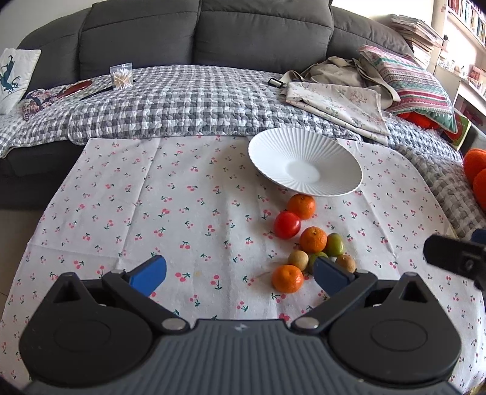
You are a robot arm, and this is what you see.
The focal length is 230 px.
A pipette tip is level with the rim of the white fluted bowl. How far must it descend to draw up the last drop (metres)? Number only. 0.034
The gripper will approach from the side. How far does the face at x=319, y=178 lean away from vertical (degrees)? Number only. 76
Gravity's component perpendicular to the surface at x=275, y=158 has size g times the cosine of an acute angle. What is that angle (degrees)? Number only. 24
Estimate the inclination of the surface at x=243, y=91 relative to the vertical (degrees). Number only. 83
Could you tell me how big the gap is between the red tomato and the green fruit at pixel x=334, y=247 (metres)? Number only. 0.041
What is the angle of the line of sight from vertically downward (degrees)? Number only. 45
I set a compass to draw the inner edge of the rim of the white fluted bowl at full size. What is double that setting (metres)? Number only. 0.196
